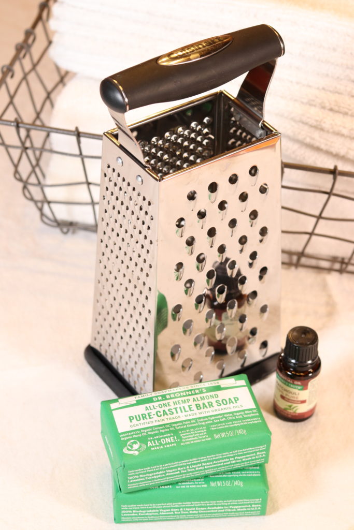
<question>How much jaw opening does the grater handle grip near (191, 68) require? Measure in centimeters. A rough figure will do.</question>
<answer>3 cm.</answer>
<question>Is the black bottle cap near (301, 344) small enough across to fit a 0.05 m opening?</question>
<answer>Yes.</answer>
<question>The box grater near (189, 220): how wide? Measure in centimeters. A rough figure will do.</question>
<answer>11 cm.</answer>
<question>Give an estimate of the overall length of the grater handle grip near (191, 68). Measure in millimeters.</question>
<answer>104 mm.</answer>
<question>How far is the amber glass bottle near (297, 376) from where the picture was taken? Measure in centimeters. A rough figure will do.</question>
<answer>67 cm.</answer>
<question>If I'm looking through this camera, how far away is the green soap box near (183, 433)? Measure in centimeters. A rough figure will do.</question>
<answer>64 cm.</answer>
